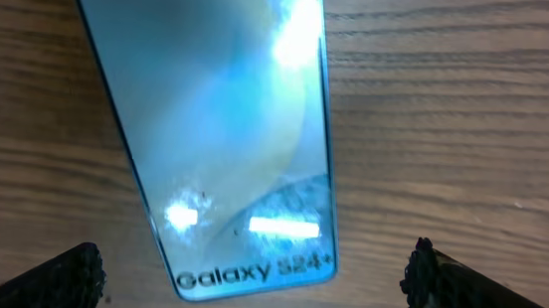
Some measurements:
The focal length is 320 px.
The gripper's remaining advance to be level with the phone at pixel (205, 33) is 38 millimeters.
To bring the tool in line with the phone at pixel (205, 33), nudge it left.
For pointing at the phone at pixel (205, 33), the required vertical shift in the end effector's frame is up.
